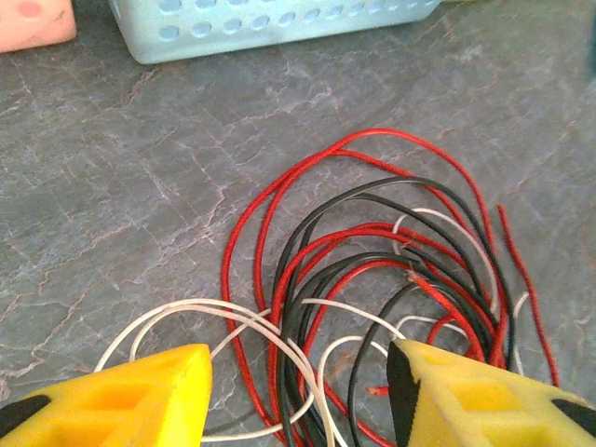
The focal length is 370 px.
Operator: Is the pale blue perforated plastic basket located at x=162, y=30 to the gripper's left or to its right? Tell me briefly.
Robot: I'm going with left.
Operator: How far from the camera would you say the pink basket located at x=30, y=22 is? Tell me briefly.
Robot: About 14.5 centimeters from the camera.
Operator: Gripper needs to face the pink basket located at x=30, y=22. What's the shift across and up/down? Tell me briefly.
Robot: You'd go 10.8 centimeters left and 8.1 centimeters up.
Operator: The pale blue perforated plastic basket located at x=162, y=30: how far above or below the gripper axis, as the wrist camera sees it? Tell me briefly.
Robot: Offset is 7.9 centimeters up.
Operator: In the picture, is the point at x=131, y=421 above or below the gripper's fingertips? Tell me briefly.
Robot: The point at x=131, y=421 appears below the gripper's fingertips in the picture.
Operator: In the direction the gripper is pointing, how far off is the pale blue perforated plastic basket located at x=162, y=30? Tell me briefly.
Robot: Around 10.3 centimeters forward.
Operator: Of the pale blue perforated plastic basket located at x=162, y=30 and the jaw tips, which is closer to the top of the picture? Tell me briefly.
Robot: The pale blue perforated plastic basket located at x=162, y=30 is nearer the top of the picture than the jaw tips.
